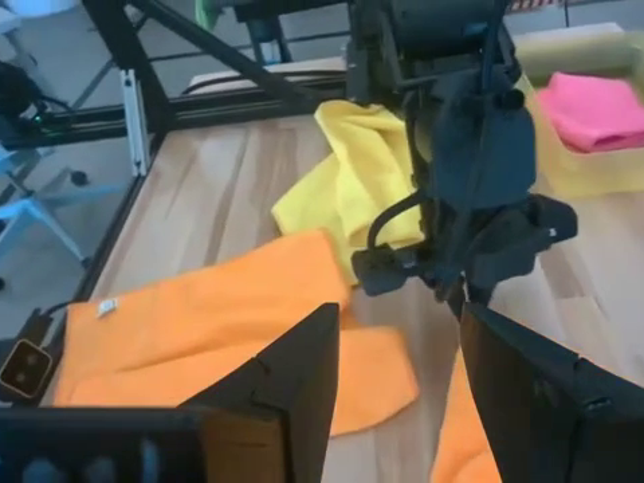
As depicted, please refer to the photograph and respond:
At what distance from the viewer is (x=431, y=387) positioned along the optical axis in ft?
1.207

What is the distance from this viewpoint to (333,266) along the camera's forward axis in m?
0.459

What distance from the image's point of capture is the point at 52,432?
0.037 meters

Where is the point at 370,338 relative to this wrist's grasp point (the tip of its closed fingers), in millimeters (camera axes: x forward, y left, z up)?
(273, -24, -66)

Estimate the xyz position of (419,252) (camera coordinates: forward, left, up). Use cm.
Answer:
(33.8, -7.7, -0.9)

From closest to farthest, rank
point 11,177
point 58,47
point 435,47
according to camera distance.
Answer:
point 435,47 < point 11,177 < point 58,47

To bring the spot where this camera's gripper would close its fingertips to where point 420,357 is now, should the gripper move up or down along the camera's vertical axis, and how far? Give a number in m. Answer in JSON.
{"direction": "down", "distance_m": 0.086}

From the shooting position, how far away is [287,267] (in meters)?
0.475

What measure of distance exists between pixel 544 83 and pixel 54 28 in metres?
4.204

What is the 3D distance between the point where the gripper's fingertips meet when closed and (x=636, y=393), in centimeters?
5.6

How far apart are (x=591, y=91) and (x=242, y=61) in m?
0.485

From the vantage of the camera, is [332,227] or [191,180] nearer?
[332,227]

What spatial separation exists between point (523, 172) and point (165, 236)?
1.464 feet

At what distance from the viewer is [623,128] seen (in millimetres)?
489

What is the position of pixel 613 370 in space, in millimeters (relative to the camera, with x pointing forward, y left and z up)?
(344, -246, -109)

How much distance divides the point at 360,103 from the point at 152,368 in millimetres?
444

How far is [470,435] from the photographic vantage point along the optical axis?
1.052 feet

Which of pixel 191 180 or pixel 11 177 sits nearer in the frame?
pixel 191 180

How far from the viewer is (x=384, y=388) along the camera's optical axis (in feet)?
1.155

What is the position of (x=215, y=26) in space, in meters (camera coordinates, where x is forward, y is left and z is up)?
(1.043, 0.248, 0.505)

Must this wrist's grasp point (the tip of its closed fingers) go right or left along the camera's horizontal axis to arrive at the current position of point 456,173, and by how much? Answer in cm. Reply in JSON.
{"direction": "right", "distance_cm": 5.7}

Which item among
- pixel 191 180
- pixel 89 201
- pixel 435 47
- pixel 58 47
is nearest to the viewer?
pixel 435 47

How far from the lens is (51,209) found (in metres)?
1.903

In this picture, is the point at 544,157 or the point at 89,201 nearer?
the point at 544,157

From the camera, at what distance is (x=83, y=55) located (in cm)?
318.9

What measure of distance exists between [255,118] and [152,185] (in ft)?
0.621

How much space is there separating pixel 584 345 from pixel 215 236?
41.3cm
